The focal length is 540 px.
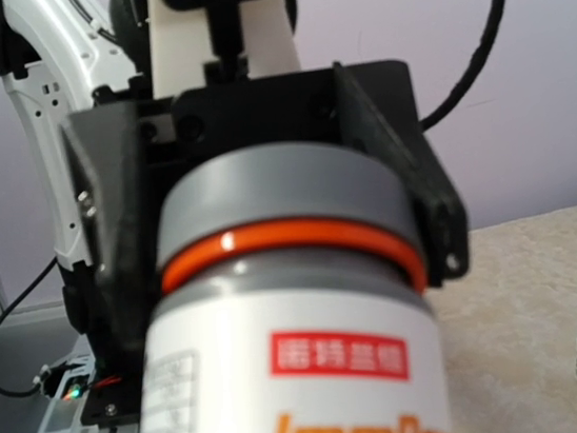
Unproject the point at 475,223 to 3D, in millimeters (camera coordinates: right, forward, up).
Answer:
(298, 831, -12)

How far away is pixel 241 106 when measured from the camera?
15.4cm

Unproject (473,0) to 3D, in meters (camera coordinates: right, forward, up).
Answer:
(0.265, 0.715, 0.309)

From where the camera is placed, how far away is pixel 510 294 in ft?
1.949

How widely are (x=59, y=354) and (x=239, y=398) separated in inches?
25.70

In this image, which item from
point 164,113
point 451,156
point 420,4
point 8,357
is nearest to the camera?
point 164,113

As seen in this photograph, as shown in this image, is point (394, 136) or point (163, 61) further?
point (163, 61)

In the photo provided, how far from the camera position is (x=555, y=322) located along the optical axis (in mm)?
525

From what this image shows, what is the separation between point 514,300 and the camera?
0.580 metres

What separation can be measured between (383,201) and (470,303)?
1.791ft

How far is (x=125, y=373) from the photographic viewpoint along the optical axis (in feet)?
1.822

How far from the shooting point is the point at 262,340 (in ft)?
0.242

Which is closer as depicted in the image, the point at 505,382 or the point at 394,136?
the point at 394,136

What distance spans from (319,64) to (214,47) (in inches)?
22.85

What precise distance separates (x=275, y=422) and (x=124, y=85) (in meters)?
0.276

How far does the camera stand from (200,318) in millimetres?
79

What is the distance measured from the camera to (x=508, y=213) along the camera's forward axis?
83.2 cm

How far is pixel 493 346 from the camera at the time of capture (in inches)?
20.21

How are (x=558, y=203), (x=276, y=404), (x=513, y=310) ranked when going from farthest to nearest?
(x=558, y=203) → (x=513, y=310) → (x=276, y=404)

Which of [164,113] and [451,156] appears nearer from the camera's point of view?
[164,113]

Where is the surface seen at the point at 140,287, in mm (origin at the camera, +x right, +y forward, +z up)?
(-25, 87, -12)

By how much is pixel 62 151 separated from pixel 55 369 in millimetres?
291
